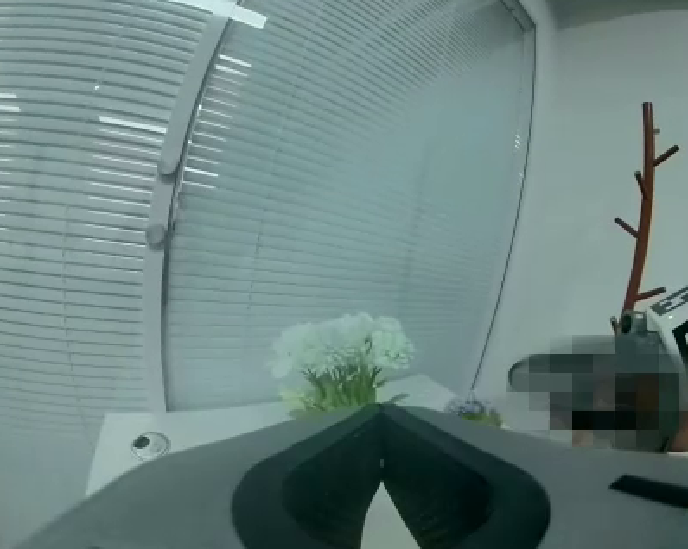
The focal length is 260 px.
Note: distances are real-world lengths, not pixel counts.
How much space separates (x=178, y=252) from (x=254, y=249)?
13.6 centimetres

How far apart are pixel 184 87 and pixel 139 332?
42.0 centimetres

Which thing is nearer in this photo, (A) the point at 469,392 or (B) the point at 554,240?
(B) the point at 554,240

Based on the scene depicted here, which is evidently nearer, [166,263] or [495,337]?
[166,263]

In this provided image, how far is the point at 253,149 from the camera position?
45.0 cm

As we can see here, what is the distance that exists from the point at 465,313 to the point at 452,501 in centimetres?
89.6

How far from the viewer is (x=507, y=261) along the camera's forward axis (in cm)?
93.9

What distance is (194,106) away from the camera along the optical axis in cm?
37.9

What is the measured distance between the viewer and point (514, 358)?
0.890m

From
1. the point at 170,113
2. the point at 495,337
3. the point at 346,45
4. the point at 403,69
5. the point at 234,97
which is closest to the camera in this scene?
the point at 170,113

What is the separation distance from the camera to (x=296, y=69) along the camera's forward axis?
444mm

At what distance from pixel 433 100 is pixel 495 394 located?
1.119 metres

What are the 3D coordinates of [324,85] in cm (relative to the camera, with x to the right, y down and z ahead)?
(-5.0, -39.2, 47.7)

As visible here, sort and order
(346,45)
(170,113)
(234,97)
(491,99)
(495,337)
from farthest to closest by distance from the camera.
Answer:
(495,337), (491,99), (346,45), (234,97), (170,113)

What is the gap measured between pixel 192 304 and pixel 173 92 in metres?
0.368

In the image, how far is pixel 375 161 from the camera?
573 mm

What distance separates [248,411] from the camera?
513mm

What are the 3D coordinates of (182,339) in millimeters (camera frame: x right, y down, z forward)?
(-306, 119, 454)

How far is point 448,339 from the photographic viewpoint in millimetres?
835

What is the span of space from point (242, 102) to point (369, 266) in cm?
43.4

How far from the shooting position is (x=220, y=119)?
1.343 feet

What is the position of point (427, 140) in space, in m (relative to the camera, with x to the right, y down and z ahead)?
(0.217, -0.362, 0.630)

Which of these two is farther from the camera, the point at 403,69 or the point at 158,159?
the point at 403,69
